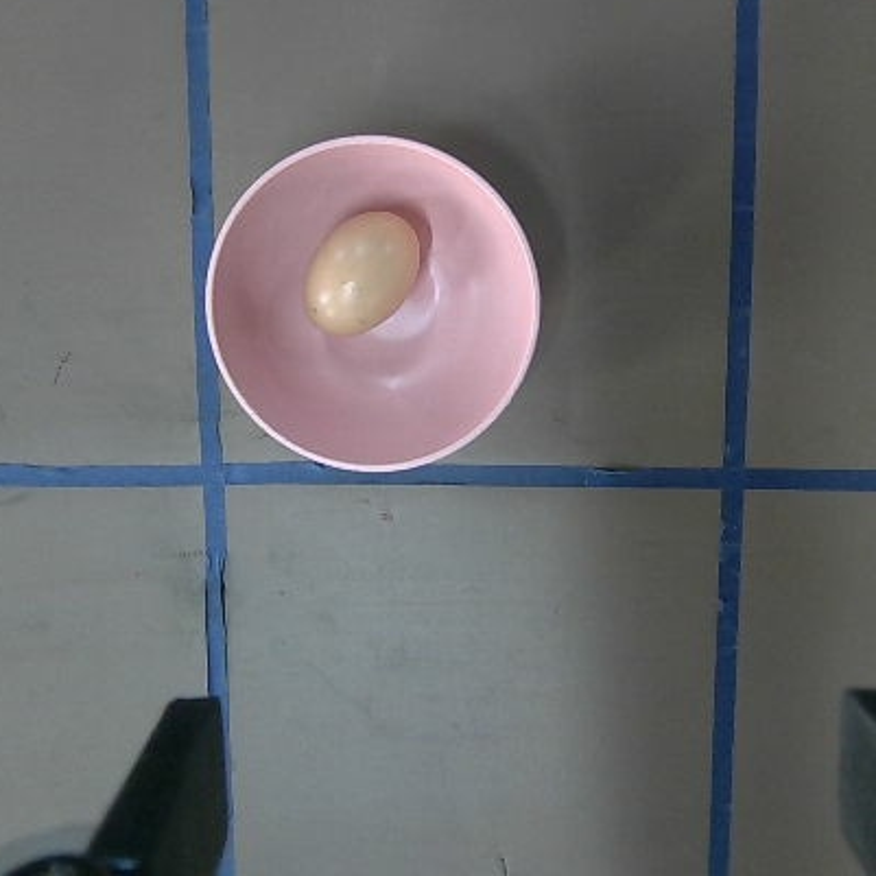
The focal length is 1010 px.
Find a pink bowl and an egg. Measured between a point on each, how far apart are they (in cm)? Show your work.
Pink bowl: pixel (440, 387), depth: about 44.3 cm
Egg: pixel (363, 271), depth: about 42.4 cm
Gap across the image: about 5.9 cm
Depth gap = 44.3 - 42.4 = 1.9 cm
Straight-line distance = sqrt(gap across the image^2 + depth gap^2) = sqrt(5.9^2 + 1.9^2) = 6.2 cm
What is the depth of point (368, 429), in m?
0.430
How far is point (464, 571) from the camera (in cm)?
47.0
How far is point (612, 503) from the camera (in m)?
0.462
